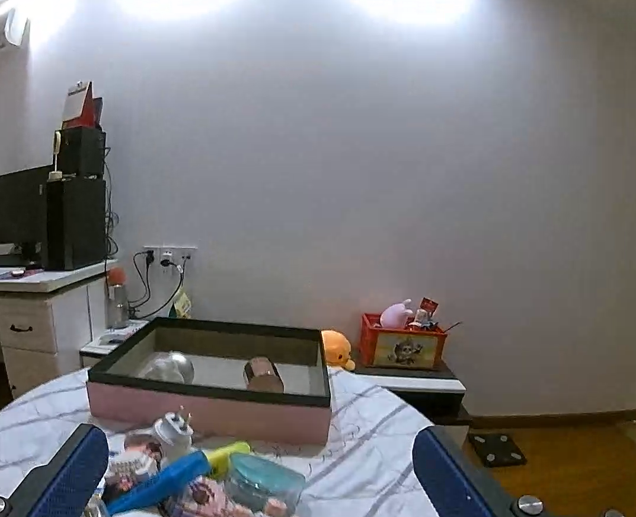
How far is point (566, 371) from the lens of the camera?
1.645 m

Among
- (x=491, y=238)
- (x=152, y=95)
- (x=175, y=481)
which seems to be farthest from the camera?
(x=491, y=238)

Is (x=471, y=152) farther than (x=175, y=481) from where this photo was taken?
Yes

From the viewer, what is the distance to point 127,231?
1.468m

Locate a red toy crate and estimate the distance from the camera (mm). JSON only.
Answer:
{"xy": [405, 340], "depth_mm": 1351}

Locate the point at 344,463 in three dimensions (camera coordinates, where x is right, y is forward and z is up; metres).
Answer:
(0.032, 0.320, -0.198)

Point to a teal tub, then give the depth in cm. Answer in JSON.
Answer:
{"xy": [265, 482], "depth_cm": 24.1}

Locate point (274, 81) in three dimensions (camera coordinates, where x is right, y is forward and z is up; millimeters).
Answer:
(-154, 1440, 767)

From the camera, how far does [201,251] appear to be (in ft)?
4.900

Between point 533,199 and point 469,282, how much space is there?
55.3 cm

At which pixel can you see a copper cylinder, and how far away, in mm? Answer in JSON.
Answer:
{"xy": [264, 376], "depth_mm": 414}

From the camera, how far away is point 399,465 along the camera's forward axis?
320 mm

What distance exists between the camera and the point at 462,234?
154.6cm

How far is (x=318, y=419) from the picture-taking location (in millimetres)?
350

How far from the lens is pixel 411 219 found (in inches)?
60.17

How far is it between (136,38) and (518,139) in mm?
1847

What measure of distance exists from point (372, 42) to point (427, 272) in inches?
41.63

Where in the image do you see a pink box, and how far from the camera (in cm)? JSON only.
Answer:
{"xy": [206, 414], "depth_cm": 34.4}

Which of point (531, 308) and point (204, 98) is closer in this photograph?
point (204, 98)

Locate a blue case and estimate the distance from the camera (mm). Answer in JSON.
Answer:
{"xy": [159, 482], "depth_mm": 210}

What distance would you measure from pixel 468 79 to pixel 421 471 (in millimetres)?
1805

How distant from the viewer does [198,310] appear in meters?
1.518
